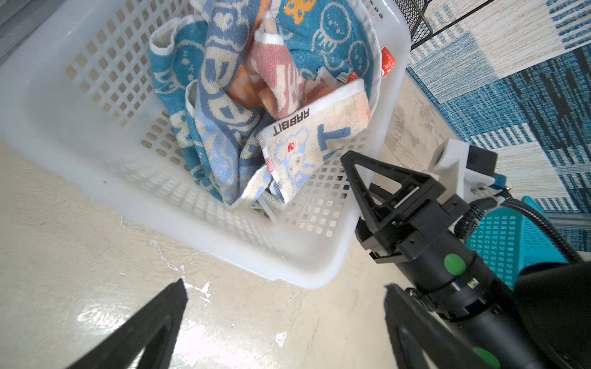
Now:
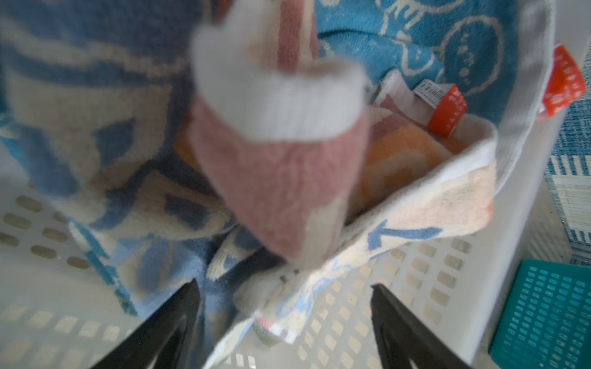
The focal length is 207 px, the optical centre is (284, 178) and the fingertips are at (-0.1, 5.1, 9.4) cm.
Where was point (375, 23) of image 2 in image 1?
[308, 46]
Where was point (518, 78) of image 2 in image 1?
[374, 61]
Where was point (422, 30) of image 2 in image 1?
[338, 52]
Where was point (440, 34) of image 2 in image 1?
[346, 52]
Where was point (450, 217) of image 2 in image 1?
[351, 120]
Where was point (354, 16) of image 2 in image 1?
[297, 43]
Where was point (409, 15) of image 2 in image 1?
[331, 45]
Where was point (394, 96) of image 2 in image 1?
[325, 79]
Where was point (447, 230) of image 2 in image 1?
[352, 128]
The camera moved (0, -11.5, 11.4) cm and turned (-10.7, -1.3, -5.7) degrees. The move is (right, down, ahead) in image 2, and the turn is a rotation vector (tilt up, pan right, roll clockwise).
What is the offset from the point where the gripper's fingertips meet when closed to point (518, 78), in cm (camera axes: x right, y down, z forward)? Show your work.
Match in image 1: (374, 61)
Lens distortion: small
Corrected for the turn = (374, 61) rotated by (10.7, 1.3, 5.7) degrees = (407, 13)
Shift in x = 407 - 518 = -111 px
Pixels from centre = 407 - 284 = 123 px
Depth = (focal length · move right - pixels from centre · move ahead) / shift = (207 · 0 - 123 · 11.4) / (-111) = (0 - 1402.2) / (-111) = -1402.2 / (-111) = 12.6 cm
Right of the camera ≈ 14.4 cm
Down from the camera ≈ -5.7 cm
From the fingertips = (right, down, depth) - fingertips = (14.4, -5.7, 12.6) - (-0.1, 5.1, 9.4) = (14.5, -10.8, 3.2) cm
Is that point where the fingertips would close? no
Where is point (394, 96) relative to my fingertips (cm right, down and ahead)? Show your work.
Match in image 1: (325, 79)
Lens distortion: small, but non-square pixels can throw off triangulation
Depth ≈ 14.0 cm
Right of the camera ≈ 7.5 cm
Down from the camera ≈ -5.2 cm
From the fingertips = (right, down, depth) - fingertips = (7.5, -5.2, 14.0) - (-0.1, 5.1, 9.4) = (7.6, -10.3, 4.6) cm
Is that point where the fingertips would close? no
